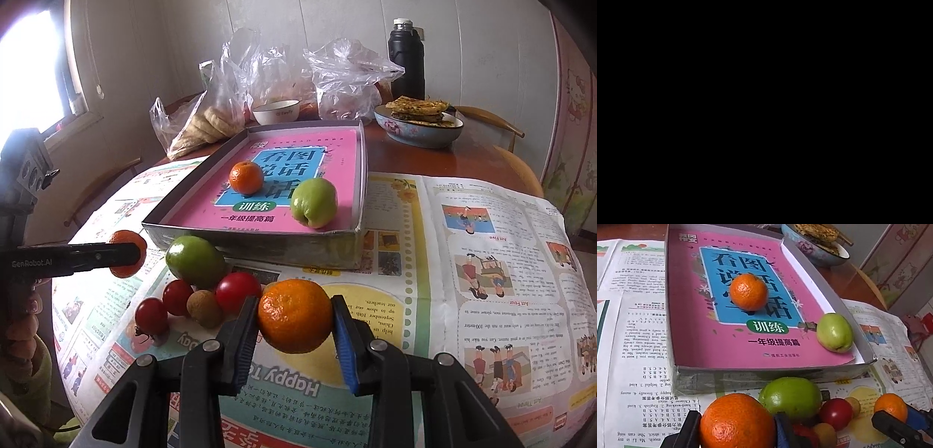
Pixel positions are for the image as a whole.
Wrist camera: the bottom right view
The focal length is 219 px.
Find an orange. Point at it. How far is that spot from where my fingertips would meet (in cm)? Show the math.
Where the fingertips would meet: pixel (738, 417), depth ≈ 13.1 cm
Orange: pixel (737, 432), depth ≈ 9.8 cm
Forward = object depth − fingertip depth = 9.8 − 13.1 = -3.3 cm
Right of the fingertips ≈ -0.1 cm
Down from the fingertips ≈ -0.1 cm
Distance = √(forward² + right² + down²) = √((-3.3)² + (-0.1)² + (-0.1)²) = 3.3 cm
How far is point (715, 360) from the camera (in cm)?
18.6
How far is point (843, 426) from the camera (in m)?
0.18
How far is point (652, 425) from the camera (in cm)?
14.6
